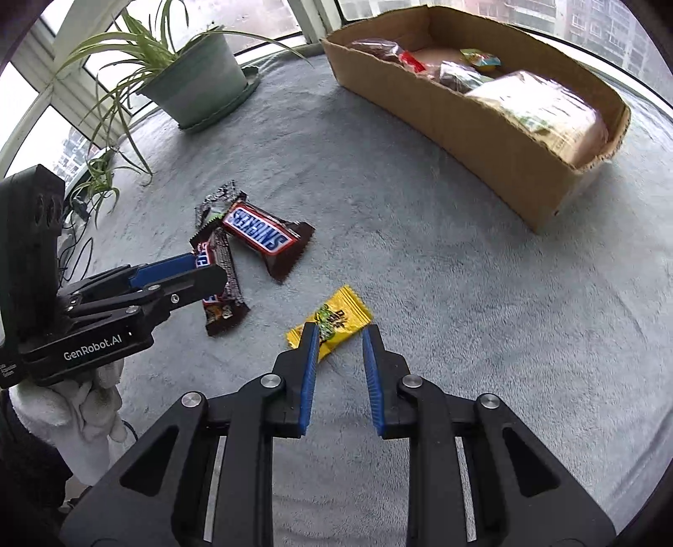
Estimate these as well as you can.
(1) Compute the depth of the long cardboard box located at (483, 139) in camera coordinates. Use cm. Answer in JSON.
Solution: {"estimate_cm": 11.6}
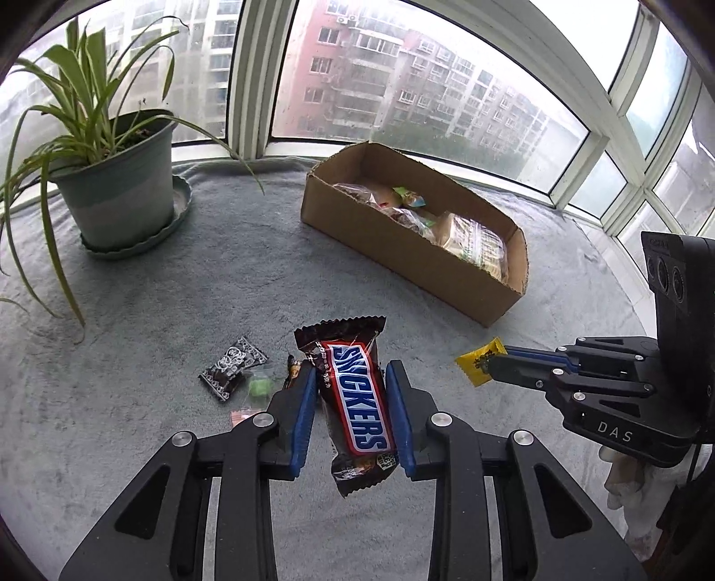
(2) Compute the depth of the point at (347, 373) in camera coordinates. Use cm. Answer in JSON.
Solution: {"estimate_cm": 10.4}
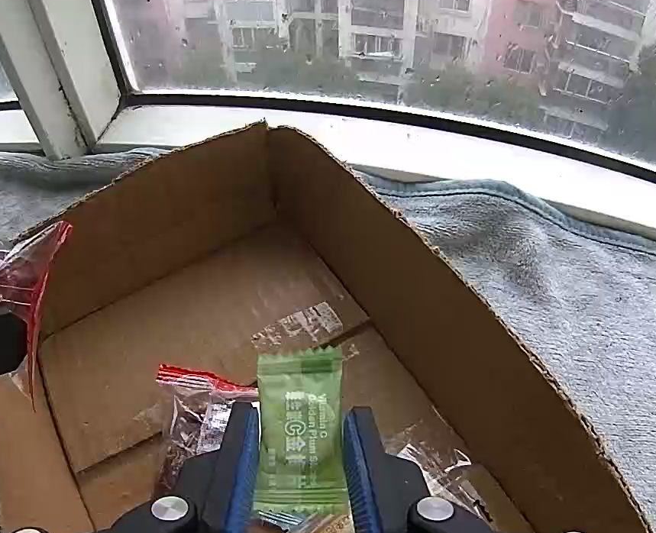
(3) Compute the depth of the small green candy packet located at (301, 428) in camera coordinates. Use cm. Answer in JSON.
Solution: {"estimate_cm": 11.7}
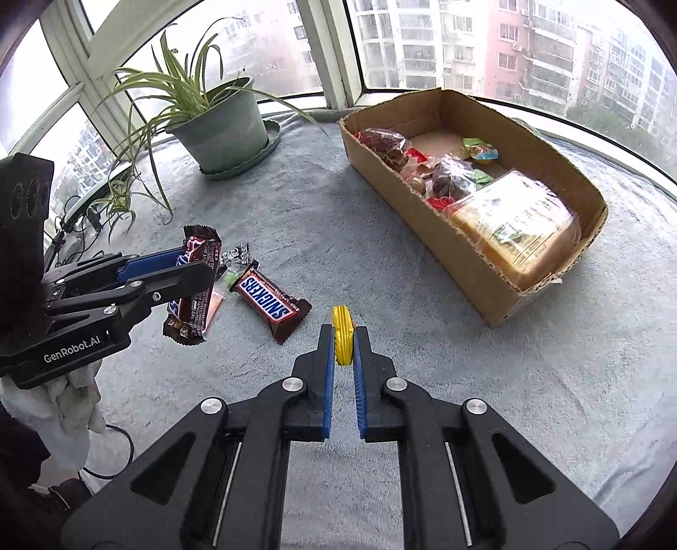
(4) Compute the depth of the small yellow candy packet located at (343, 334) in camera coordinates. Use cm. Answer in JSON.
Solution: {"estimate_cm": 11.7}
